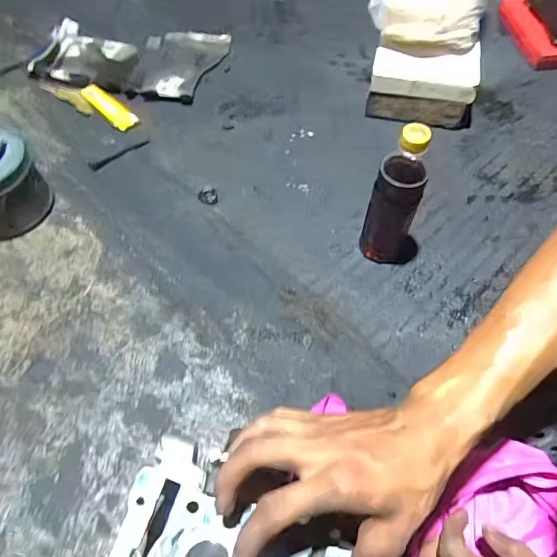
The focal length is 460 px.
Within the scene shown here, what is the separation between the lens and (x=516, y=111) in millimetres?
754

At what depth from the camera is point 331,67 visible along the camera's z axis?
31.98 inches

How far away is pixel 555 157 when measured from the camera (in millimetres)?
702

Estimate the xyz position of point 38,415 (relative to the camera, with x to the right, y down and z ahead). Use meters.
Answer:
(-0.237, 0.135, 0.455)

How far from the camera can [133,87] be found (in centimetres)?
80.0

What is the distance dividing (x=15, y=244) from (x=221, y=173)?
0.289 metres

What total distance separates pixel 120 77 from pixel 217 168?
301mm

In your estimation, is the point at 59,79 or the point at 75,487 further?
the point at 59,79

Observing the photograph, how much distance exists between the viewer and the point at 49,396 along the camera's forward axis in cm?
46.5

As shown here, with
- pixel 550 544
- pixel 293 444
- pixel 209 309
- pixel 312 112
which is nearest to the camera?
pixel 293 444

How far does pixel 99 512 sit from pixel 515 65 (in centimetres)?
90.7

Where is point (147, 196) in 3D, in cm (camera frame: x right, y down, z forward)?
(-18.0, -11.2, 63.4)

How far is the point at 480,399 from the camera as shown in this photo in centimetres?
30.1

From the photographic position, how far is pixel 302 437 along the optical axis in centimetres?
29.0

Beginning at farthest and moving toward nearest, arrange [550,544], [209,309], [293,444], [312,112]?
[312,112] → [209,309] → [550,544] → [293,444]

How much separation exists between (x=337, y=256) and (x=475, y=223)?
0.662ft

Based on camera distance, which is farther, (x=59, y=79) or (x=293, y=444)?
(x=59, y=79)

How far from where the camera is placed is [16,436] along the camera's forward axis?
44.1cm

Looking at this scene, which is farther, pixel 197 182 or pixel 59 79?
pixel 59 79

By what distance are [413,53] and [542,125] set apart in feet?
0.799

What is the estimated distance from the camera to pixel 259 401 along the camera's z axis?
46.5cm

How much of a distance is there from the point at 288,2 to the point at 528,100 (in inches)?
21.57

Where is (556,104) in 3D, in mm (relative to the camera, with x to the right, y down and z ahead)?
(462, -290, 766)
